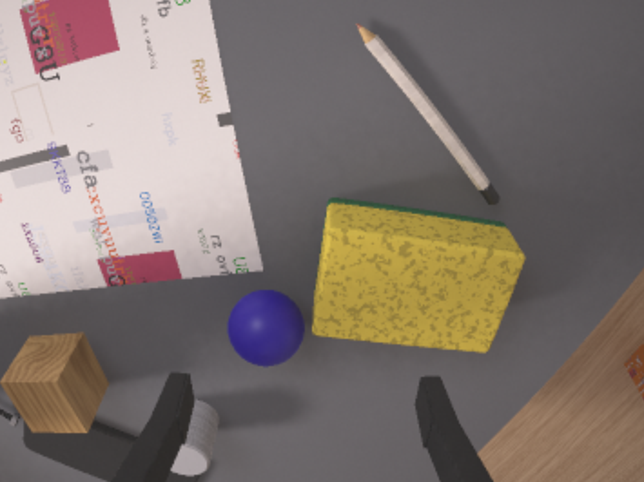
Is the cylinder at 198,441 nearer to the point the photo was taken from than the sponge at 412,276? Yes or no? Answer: No
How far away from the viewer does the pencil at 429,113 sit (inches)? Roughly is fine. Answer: 9 inches from the camera.
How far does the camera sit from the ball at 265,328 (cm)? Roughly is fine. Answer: 26 centimetres from the camera.
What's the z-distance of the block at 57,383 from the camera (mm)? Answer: It's 273 millimetres away.
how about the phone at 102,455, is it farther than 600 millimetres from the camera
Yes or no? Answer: No
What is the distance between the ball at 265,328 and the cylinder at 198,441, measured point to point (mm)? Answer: roughly 112 millimetres
